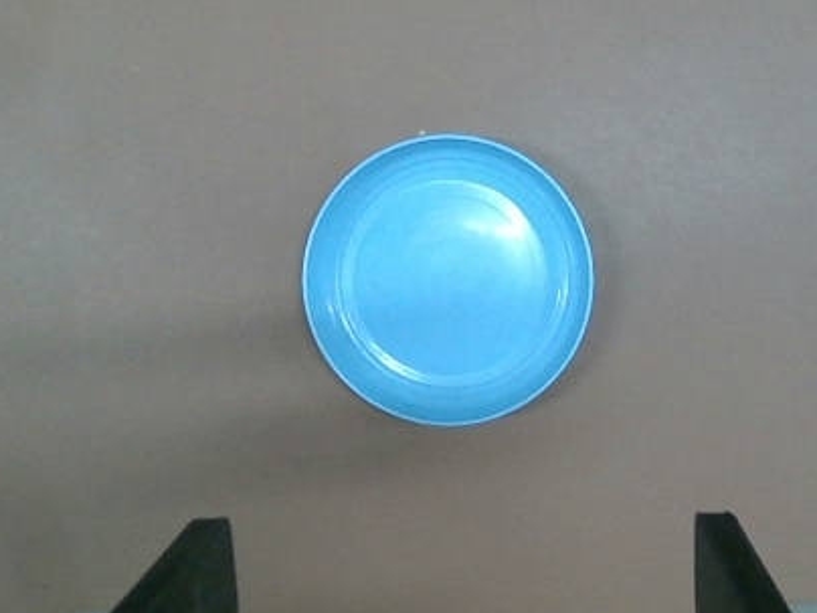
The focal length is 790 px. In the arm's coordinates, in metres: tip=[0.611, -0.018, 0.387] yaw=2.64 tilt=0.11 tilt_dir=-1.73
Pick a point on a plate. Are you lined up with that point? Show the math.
Plate: pixel (445, 251)
Spot straight below the gripper: (516, 323)
Gap right in the picture ≈ -0.048 m
Gap up in the picture ≈ 0.051 m
Picture right, in the arm's axes = (cos(yaw), sin(yaw)) = (cos(2.64), sin(2.64)) = (-0.877, 0.481)
Picture up, in the arm's axes = (-sin(yaw), cos(yaw)) = (-0.481, -0.877)
Move = gap right * picture right + gap up * picture up = -0.048 * (-0.877, 0.481) + 0.051 * (-0.481, -0.877) = (0.018, -0.068) m
New position = tip + move = (0.611, -0.018) + (0.018, -0.068) = (0.629, -0.086) m
Distance to move = sqrt(0.018^2 + (-0.068)^2) = 0.070 m
Lined up (within 0.02 m)? 0.070 >= 0.02, so no
